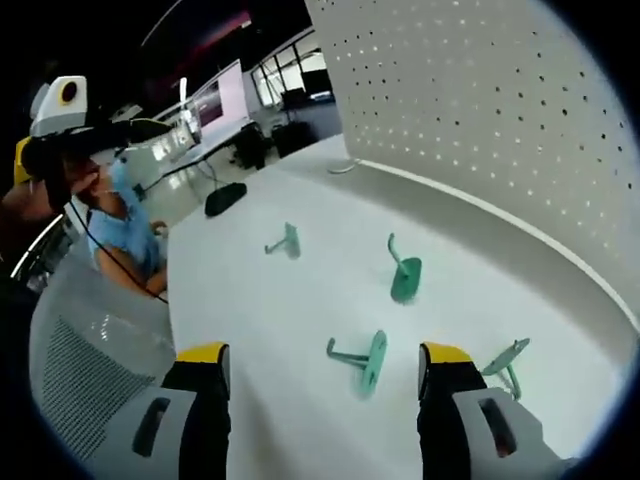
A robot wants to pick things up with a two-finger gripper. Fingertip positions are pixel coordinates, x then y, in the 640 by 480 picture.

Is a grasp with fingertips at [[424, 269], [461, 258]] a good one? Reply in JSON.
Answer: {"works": false, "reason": "misses"}

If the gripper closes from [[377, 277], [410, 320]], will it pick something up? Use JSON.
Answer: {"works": false, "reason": "slips"}

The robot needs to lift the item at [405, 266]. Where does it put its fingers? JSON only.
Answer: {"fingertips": [[362, 266], [422, 253]]}

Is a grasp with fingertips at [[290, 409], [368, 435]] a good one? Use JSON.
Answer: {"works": false, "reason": "misses"}

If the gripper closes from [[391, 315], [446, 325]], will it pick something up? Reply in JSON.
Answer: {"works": false, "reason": "misses"}

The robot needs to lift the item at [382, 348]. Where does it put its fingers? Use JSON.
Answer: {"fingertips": [[353, 355], [396, 364]]}

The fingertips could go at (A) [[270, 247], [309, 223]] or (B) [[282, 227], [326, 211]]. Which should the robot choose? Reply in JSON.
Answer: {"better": "A", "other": "misses"}

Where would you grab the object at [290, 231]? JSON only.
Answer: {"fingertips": [[280, 254], [302, 221]]}

